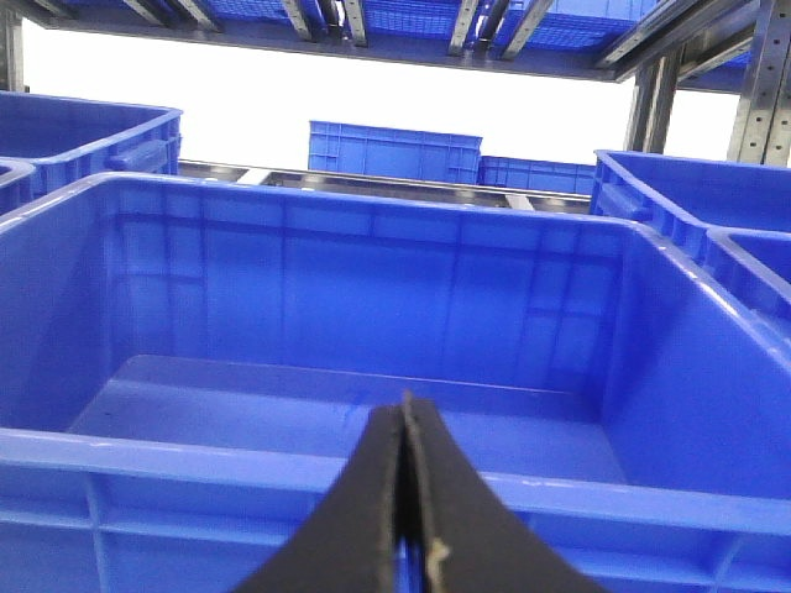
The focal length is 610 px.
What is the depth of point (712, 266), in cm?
44.6
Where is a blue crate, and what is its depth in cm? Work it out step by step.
Pixel: (341, 147)
Edges: (311, 145), (477, 161)
Size in the image = √((477 − 311)² + (161 − 145)²) = 167 px
True size ≈ 41.7 cm
Depth = focal length × true size ÷ size in the image = 610 × 41.7 ÷ 167 = 152.3 cm
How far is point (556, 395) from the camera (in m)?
0.529
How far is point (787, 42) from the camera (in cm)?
124.2
